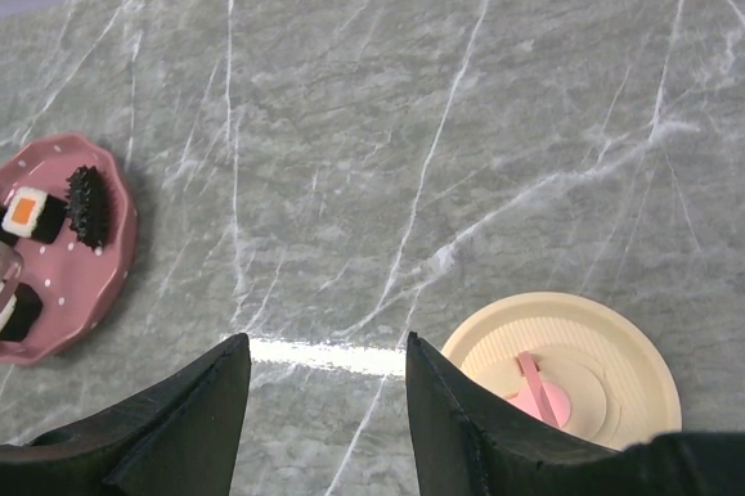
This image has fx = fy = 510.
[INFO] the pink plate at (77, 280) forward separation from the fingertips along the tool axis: 17.5 centimeters
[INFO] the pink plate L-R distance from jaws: left 20.6 centimeters
